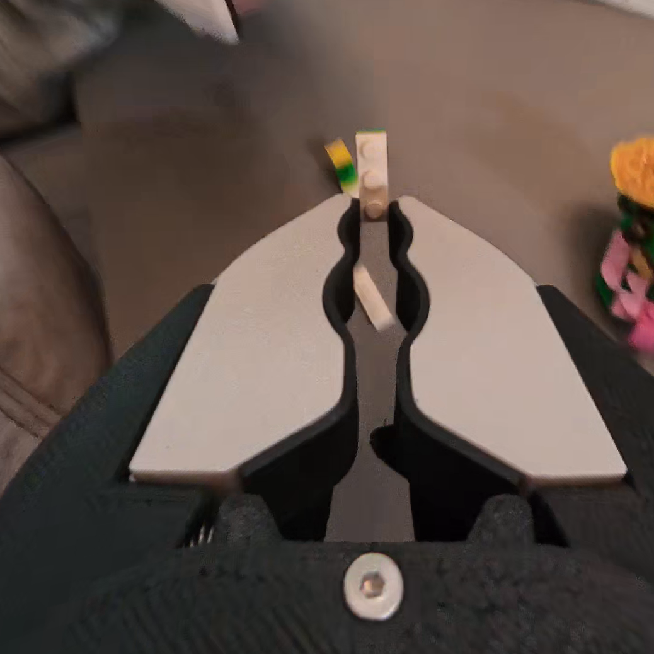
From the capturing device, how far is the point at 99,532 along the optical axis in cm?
6.6

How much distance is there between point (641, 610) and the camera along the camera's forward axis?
2.01 inches

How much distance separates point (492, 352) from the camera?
8.1cm

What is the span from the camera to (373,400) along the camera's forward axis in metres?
0.196

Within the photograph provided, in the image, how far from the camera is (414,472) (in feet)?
0.261

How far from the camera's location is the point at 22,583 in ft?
0.207

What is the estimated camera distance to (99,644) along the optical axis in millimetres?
55

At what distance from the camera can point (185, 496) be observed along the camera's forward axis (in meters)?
0.069

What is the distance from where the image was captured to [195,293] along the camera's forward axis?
0.097 m
